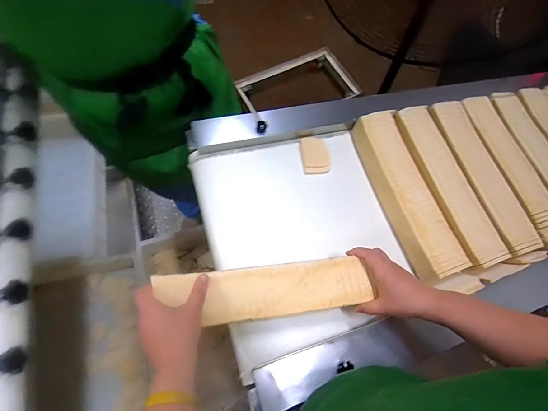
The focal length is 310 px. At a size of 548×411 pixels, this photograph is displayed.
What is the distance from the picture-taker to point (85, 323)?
1.234m

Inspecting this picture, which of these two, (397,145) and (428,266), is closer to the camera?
(428,266)

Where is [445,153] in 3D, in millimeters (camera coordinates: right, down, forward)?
(357, -108, 644)

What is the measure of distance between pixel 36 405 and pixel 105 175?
2.829ft

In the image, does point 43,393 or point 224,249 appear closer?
point 224,249

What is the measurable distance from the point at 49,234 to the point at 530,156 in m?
1.629

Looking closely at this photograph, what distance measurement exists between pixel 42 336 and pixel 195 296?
3.579 ft

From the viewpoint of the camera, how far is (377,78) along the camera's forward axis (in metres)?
1.729

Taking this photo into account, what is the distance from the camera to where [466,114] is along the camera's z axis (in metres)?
0.687

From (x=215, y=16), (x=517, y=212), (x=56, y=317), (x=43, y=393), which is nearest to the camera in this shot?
(x=517, y=212)

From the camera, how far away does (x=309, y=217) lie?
2.088 feet

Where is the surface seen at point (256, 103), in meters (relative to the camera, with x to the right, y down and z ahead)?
(-0.122, -0.709, 2.175)

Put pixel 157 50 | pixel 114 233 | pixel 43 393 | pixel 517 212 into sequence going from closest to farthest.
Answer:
pixel 157 50 → pixel 517 212 → pixel 43 393 → pixel 114 233

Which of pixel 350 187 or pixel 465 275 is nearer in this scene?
pixel 465 275

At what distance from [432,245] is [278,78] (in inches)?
69.19

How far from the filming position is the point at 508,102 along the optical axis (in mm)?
714

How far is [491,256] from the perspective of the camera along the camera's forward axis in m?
0.590

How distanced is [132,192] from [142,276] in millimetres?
393

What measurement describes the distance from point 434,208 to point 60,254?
1.414m

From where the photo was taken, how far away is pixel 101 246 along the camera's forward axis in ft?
4.297

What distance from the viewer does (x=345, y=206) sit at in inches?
25.20

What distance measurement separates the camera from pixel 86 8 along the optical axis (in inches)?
17.51

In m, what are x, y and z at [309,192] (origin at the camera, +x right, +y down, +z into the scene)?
(0.073, -0.027, 0.643)
